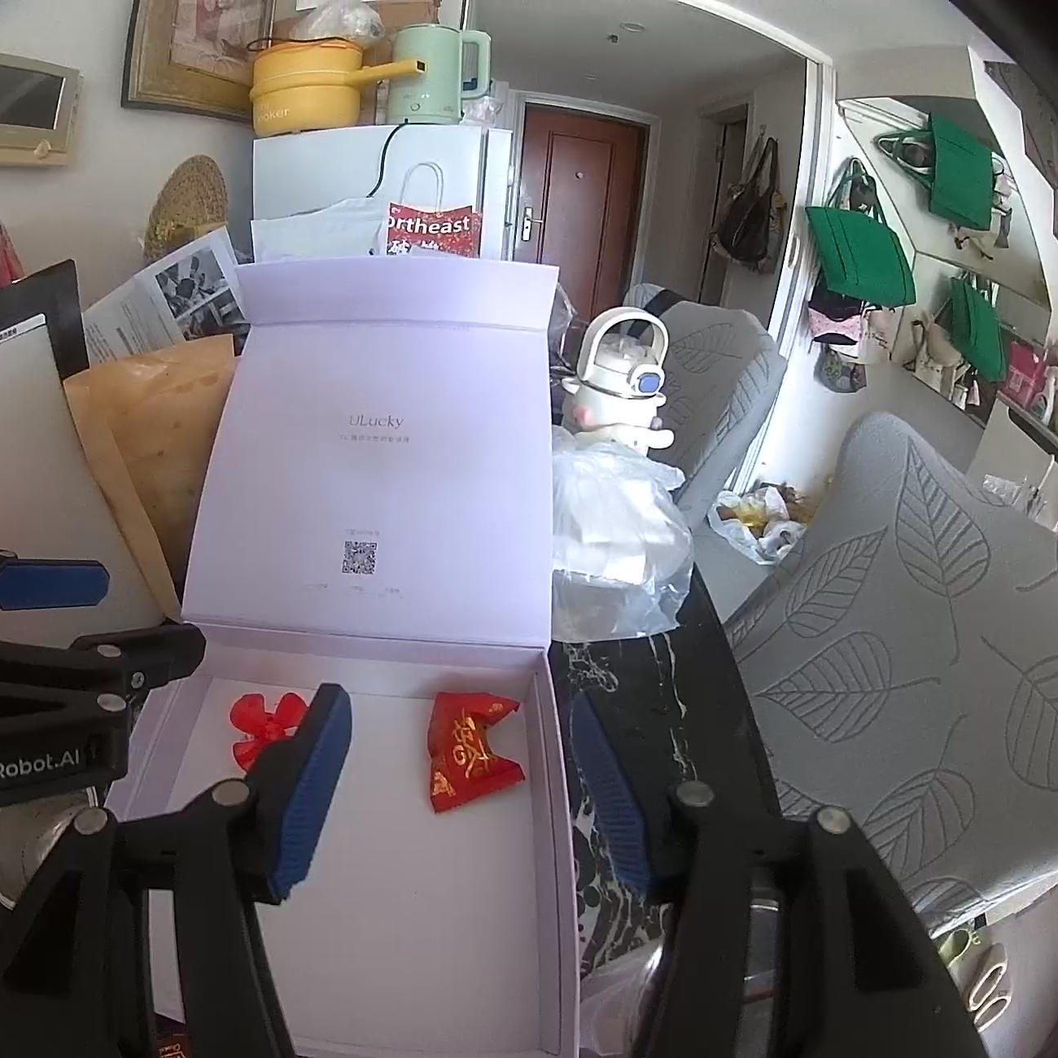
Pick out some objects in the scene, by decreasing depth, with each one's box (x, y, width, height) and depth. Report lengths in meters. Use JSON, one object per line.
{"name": "white plastic bag", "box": [708, 487, 98, 79], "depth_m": 1.647}
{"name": "black handbag", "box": [716, 138, 64, 130], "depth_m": 1.464}
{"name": "white refrigerator", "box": [253, 125, 260, 134], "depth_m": 0.715}
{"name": "white plastic bag", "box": [251, 199, 135, 64], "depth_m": 0.541}
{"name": "gray chair", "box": [626, 284, 161, 246], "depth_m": 0.495}
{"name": "white toy figurine", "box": [562, 307, 113, 148], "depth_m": 0.438}
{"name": "white plastic bag", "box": [553, 426, 140, 217], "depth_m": 0.292}
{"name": "white gift box", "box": [107, 256, 471, 802], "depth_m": 0.290}
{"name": "red candy packet", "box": [427, 693, 98, 120], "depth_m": 0.254}
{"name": "red plastic flower", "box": [230, 693, 77, 79], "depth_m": 0.249}

